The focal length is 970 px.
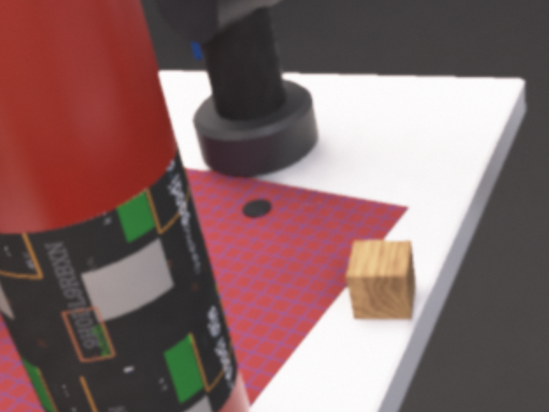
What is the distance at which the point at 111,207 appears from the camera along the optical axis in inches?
13.26

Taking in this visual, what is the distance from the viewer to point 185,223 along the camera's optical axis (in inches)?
14.53

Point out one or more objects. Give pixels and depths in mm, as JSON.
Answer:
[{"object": "cube", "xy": [381, 281], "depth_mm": 487}]

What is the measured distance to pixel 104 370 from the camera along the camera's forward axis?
369mm

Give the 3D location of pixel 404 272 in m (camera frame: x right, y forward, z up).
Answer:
(0.065, 0.483, -0.033)

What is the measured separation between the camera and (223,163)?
0.641 m

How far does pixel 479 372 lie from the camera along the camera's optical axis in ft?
4.426

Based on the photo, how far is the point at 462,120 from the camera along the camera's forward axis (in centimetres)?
66.1

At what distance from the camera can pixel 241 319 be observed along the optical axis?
52.1 cm

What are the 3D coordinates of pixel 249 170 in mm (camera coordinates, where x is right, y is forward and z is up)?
(-16, 637, 23)

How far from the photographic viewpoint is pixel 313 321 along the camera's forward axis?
50.9cm
